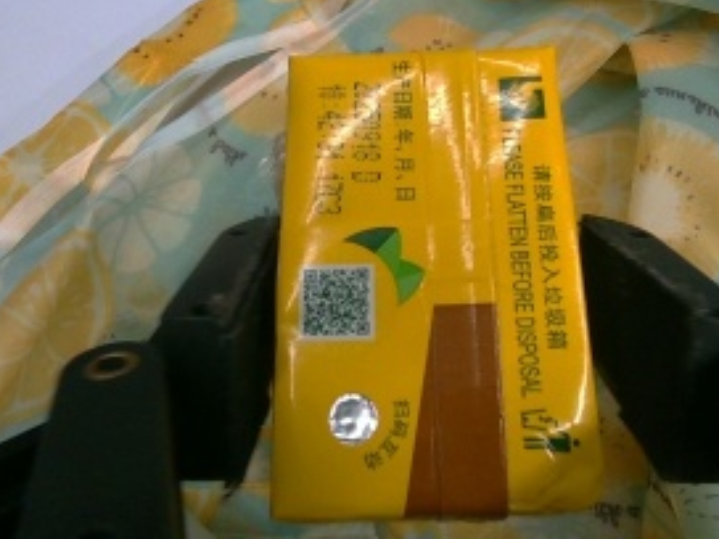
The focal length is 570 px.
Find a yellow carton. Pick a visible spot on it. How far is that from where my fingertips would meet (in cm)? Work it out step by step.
Where the fingertips would meet: pixel (432, 254), depth: about 11.2 cm
Yellow carton: pixel (437, 421), depth: about 6.0 cm
Forward = object depth - fingertip depth = 6.0 - 11.2 = -5.2 cm
Right of the fingertips: about -0.4 cm
Down from the fingertips: about 1.4 cm
Straight-line distance = sqrt(forward^2 + right^2 + down^2) = sqrt((-5.2)^2 + (-0.4)^2 + 1.4^2) = 5.4 cm
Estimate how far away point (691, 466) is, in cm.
7.1
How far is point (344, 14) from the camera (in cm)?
19.1
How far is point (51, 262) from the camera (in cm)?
14.3
